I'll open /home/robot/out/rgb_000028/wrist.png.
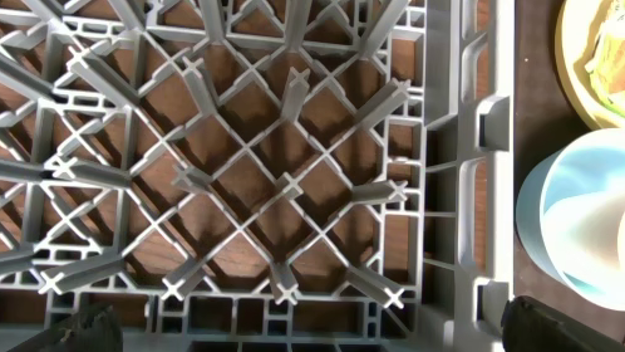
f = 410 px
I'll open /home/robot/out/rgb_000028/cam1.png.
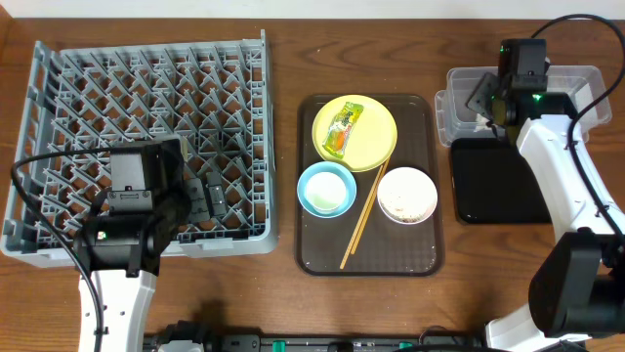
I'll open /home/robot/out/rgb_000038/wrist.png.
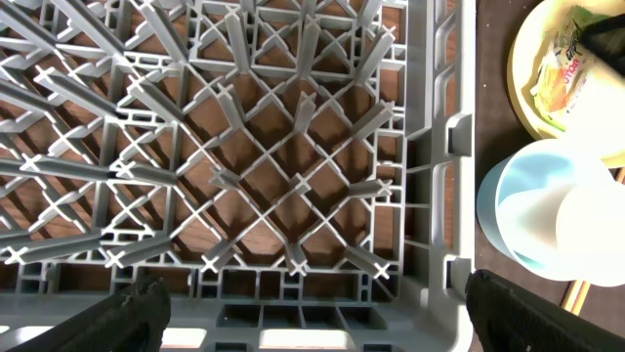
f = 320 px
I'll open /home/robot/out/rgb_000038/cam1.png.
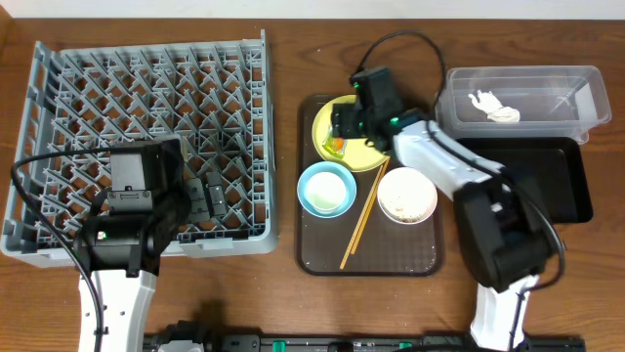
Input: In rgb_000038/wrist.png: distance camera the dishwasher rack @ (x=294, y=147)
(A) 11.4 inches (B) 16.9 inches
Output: (A) 11.4 inches
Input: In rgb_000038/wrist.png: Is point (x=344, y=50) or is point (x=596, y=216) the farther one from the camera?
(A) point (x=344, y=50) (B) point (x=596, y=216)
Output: (A) point (x=344, y=50)
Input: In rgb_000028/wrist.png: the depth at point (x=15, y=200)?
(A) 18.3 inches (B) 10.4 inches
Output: (B) 10.4 inches
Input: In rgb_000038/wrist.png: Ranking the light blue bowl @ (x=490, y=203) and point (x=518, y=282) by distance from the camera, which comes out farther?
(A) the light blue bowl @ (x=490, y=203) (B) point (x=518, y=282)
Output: (B) point (x=518, y=282)
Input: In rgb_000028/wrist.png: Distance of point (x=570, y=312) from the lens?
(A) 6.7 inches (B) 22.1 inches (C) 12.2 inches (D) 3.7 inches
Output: (C) 12.2 inches
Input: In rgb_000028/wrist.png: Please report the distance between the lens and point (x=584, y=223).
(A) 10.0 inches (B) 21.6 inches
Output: (A) 10.0 inches
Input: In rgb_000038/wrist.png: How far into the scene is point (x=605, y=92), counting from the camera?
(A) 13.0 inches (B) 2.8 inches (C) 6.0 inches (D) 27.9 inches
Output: (A) 13.0 inches
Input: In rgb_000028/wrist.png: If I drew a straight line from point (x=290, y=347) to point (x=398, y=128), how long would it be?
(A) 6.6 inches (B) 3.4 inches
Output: (A) 6.6 inches
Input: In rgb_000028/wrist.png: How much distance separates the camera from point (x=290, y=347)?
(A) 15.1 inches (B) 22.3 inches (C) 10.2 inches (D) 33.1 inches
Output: (C) 10.2 inches
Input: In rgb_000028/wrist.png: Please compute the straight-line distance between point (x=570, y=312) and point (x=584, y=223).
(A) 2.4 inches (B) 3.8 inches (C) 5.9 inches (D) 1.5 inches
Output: (B) 3.8 inches
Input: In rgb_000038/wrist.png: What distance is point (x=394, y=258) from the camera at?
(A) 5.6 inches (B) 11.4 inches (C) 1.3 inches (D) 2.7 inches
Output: (B) 11.4 inches
